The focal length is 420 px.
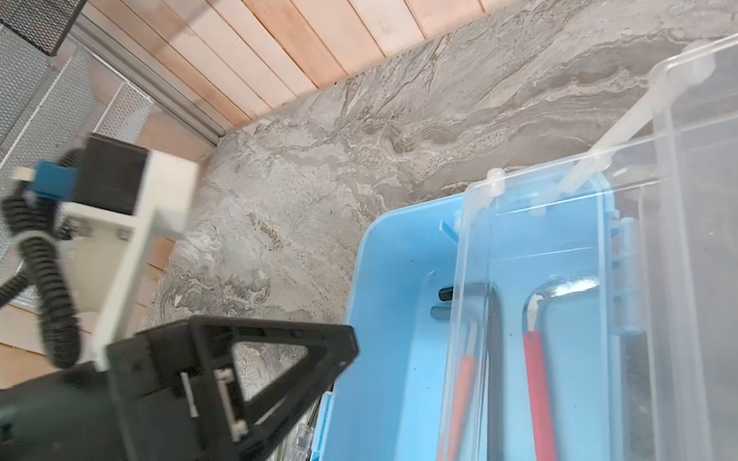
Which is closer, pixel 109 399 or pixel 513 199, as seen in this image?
pixel 109 399

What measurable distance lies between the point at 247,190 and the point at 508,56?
39.4cm

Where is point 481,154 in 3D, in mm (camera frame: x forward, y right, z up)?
(360, 95, 59)

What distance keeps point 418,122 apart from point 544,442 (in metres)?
0.307

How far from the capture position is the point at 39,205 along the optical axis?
0.542 ft

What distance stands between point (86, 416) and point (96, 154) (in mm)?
96

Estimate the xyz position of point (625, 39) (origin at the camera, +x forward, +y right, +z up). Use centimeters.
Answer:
(32.2, 19.0, 13.1)

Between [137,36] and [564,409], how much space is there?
0.779 m

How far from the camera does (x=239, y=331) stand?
16.9cm

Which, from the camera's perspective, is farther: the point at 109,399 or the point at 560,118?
the point at 560,118

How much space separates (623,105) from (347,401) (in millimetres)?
265

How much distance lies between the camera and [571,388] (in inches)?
8.95

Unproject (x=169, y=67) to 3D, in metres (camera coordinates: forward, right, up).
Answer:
(0.743, -0.340, 0.257)

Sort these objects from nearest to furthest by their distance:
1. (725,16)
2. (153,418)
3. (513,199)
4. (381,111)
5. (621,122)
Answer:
1. (153,418)
2. (621,122)
3. (513,199)
4. (725,16)
5. (381,111)

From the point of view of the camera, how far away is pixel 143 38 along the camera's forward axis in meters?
0.702

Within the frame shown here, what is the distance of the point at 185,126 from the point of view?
2.686 feet

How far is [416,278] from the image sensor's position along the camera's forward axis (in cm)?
32.1

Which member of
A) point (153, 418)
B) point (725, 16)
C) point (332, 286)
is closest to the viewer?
point (153, 418)

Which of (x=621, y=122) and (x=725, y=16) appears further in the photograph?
(x=725, y=16)

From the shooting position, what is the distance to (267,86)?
0.705 m

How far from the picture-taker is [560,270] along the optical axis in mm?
264

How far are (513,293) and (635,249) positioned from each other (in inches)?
4.05

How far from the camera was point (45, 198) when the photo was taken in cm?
16.6
